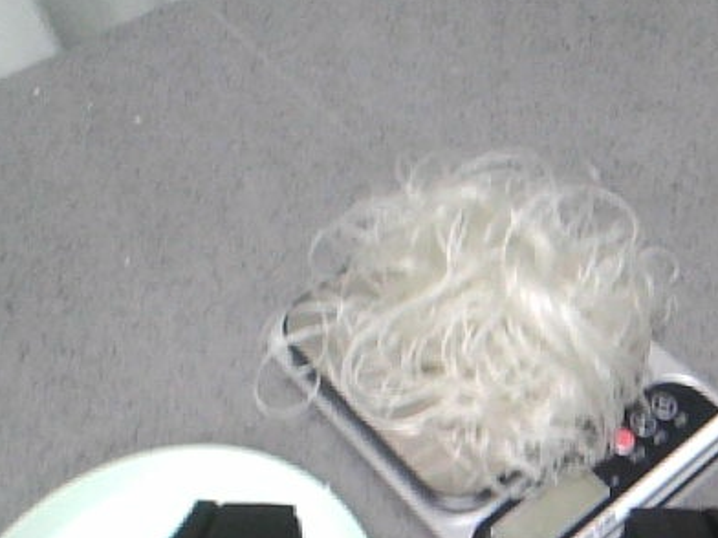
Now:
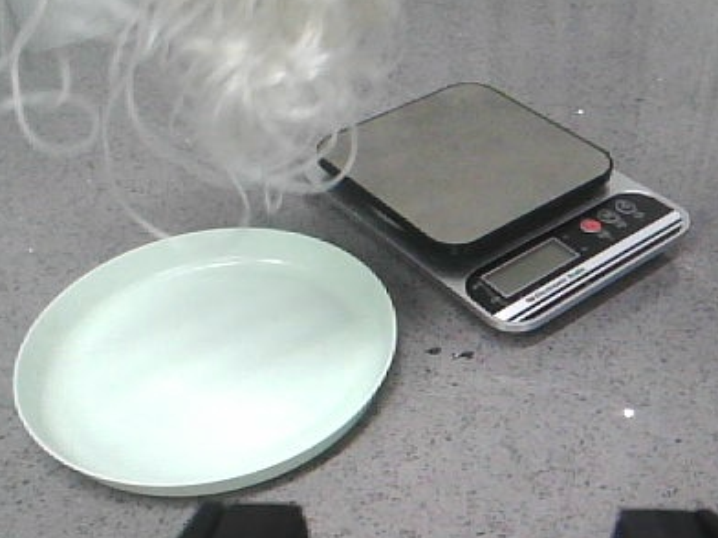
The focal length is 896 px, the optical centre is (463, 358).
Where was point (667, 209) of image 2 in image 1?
[715, 409]
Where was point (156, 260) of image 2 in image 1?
[97, 490]
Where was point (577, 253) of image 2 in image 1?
[607, 488]
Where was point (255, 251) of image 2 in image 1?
[216, 472]
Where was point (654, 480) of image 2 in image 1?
out of view
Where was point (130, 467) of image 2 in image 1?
out of view
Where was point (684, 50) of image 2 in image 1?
out of view
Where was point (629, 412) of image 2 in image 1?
out of view
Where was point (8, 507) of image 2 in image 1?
out of view
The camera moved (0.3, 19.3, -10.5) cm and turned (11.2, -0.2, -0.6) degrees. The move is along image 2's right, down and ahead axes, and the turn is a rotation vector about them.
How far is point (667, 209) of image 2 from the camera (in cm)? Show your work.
In image 1: (715, 409)
Lens distortion: small
Without the rotation = (715, 409) rotated by (-11.2, 0.2, 0.6) degrees = (725, 592)
Parallax in y = 592 − 209 = 383 px
Pixels from centre = 592 − 358 = 234 px
Depth = (focal length × move down − pixels from centre × move ahead) ÷ parallax = (896 × 19.3 − 234 × (-10.5)) ÷ 383 = (17292.8 − (-2457)) ÷ 383 = 19749.8 ÷ 383 = 51.6 cm
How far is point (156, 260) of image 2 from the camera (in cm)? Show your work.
In image 1: (97, 490)
Lens distortion: small
Without the rotation = (97, 490) rotated by (-11.2, 0.2, 0.6) degrees = (80, 672)
Parallax in y = 672 − 260 = 412 px
Pixels from centre = 672 − 358 = 314 px
Depth = (focal length × move down − pixels from centre × move ahead) ÷ parallax = (896 × 19.3 − 314 × (-10.5)) ÷ 412 = (17292.8 − (-3297)) ÷ 412 = 20589.8 ÷ 412 = 50.0 cm
